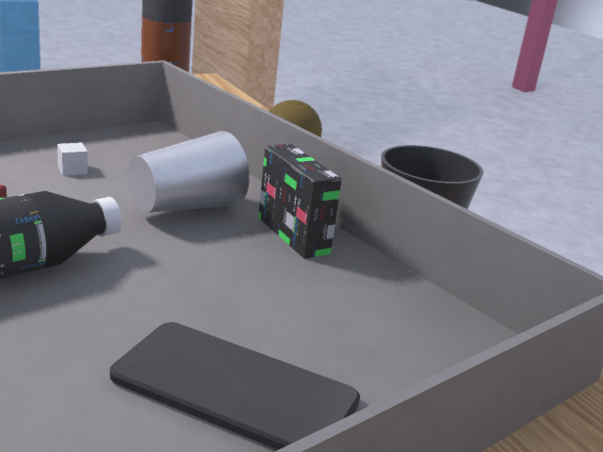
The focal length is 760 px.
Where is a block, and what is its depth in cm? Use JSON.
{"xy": [72, 159], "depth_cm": 74.4}
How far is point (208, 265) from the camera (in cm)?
61.9
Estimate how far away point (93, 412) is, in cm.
44.6
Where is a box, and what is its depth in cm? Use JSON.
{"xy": [299, 200], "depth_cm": 64.0}
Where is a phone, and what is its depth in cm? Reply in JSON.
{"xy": [233, 385], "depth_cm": 47.0}
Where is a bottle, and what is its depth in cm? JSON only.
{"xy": [50, 229], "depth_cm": 55.5}
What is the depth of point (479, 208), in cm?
240.7
